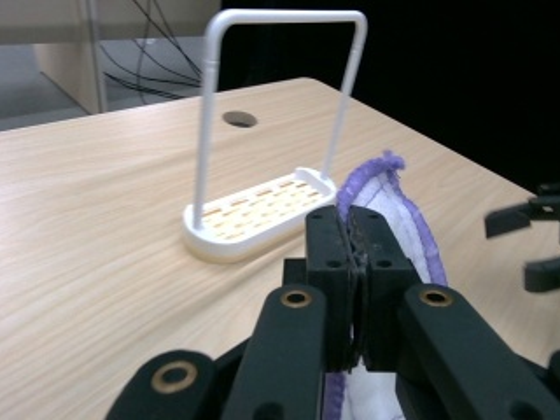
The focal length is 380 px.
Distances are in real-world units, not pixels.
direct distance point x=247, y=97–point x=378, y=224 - 21.5 inches
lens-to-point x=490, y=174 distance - 21.7 inches
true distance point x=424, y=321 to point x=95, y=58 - 69.4 inches
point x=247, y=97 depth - 23.8 inches
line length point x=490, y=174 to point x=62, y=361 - 22.4 inches
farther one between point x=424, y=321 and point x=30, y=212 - point x=30, y=212
